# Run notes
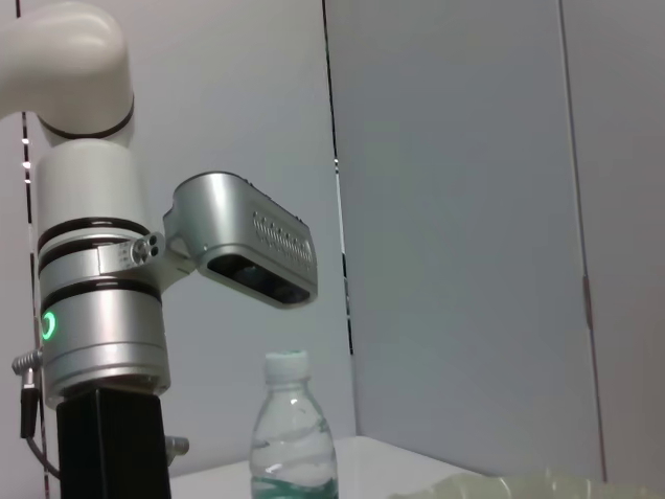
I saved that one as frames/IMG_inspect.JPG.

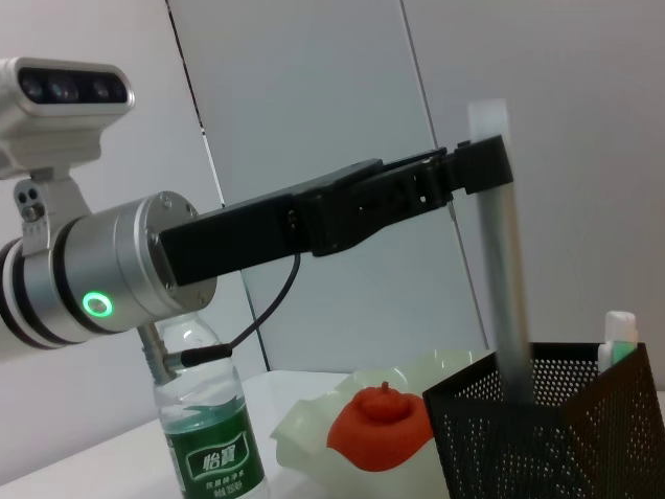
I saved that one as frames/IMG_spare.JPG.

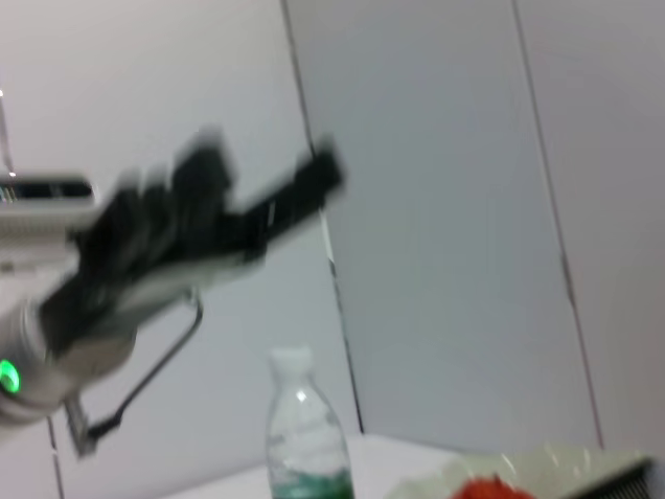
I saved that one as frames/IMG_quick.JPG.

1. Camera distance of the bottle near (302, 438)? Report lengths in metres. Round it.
0.45
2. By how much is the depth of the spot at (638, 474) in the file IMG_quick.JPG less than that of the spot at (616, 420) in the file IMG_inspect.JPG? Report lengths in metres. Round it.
0.25
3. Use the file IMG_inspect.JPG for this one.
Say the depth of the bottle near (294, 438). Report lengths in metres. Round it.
0.43
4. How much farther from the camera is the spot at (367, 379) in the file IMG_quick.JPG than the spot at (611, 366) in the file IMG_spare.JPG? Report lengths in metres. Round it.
0.64
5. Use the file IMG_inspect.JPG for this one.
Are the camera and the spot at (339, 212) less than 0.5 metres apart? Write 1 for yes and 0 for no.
0
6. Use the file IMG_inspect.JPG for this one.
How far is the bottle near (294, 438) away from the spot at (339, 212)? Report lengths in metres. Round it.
0.53
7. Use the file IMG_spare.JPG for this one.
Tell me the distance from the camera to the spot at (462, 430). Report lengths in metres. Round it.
0.28
